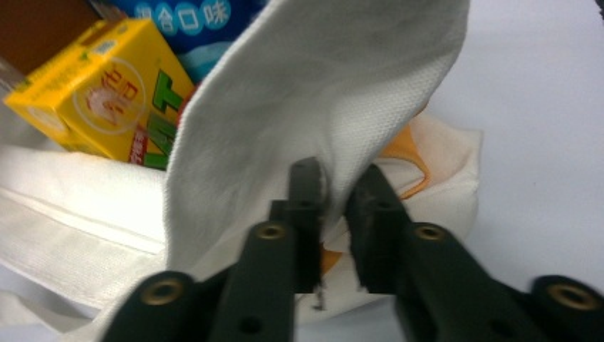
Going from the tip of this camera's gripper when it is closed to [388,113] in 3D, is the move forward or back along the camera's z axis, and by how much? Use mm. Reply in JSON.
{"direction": "back", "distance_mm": 29}

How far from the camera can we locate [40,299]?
198 millimetres

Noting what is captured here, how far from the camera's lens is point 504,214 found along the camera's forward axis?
16.7 cm

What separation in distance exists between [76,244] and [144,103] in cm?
10.9

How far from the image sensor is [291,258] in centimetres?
6.2

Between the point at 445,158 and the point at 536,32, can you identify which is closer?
the point at 445,158

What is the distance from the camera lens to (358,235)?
8.1 centimetres

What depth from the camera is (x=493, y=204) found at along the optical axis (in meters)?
0.172

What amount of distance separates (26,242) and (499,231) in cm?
28.7

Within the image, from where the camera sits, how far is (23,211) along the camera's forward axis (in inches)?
8.36

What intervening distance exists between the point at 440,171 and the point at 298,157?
110 millimetres

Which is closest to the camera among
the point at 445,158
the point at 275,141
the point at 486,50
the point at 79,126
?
the point at 275,141

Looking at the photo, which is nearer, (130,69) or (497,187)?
(130,69)

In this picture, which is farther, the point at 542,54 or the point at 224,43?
the point at 542,54

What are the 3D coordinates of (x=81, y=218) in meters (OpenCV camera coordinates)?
(-0.138, 0.030, 0.193)

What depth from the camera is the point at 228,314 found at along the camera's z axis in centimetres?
4.9

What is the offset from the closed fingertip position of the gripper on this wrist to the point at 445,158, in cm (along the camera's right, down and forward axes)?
(7.6, -1.4, 7.1)

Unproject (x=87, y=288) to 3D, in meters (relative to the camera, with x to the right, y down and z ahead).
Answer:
(-0.124, 0.069, 0.178)

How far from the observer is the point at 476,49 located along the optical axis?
0.248 meters

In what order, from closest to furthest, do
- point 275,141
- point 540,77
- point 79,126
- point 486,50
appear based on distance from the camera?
point 275,141 < point 79,126 < point 540,77 < point 486,50

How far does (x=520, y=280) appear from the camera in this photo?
148mm

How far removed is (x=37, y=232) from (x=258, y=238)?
214 millimetres

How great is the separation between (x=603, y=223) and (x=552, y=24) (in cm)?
17.6

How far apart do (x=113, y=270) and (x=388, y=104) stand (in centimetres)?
17.9

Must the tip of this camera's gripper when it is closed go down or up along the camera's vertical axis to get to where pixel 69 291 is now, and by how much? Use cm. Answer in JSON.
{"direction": "down", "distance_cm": 6.5}

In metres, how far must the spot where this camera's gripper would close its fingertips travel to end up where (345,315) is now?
0.076

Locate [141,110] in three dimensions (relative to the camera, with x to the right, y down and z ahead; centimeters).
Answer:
(-7.9, -3.0, 15.2)
